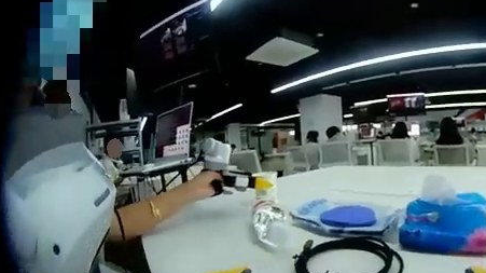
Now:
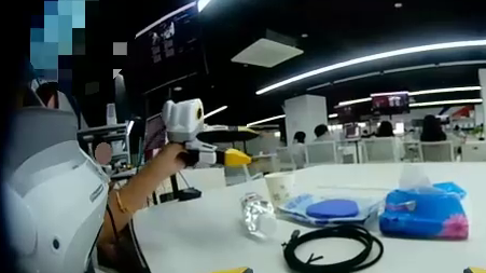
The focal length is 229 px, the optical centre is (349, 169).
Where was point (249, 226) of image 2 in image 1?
[259, 232]
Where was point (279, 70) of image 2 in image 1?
[294, 69]
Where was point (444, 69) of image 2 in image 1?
[460, 71]
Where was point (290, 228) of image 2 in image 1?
[302, 237]
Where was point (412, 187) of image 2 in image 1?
[435, 197]
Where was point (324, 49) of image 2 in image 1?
[340, 48]
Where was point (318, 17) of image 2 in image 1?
[333, 17]
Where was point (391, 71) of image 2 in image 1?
[407, 72]
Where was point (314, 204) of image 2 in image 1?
[328, 210]
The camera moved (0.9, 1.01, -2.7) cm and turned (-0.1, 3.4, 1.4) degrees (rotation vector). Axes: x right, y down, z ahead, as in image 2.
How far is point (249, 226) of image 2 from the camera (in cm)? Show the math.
Match in image 1: (259, 232)
Lens distortion: too large to triangulate
Estimated depth ≈ 36.2 cm
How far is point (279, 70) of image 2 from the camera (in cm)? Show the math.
Match in image 1: (294, 69)
Lens distortion: too large to triangulate
Estimated depth ≈ 454.8 cm
